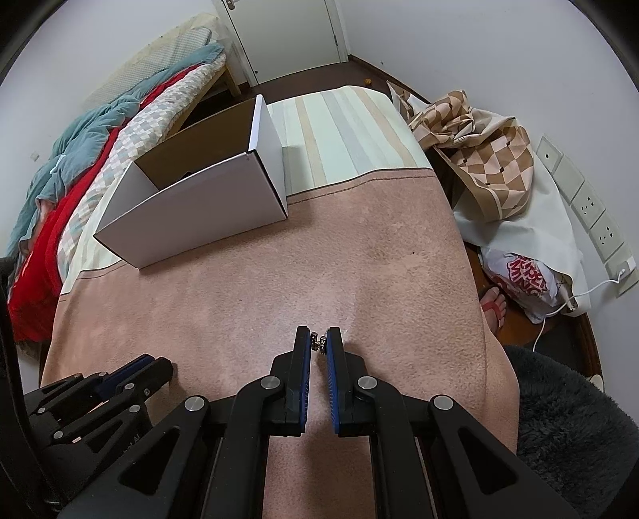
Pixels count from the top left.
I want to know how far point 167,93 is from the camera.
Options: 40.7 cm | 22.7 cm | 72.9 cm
72.9 cm
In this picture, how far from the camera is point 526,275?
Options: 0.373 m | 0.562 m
0.373 m
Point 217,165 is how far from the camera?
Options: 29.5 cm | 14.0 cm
14.0 cm
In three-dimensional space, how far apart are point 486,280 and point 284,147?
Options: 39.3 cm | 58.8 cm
58.8 cm
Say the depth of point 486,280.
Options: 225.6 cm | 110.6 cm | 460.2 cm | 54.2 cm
54.2 cm
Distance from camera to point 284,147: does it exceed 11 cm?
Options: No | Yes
Yes
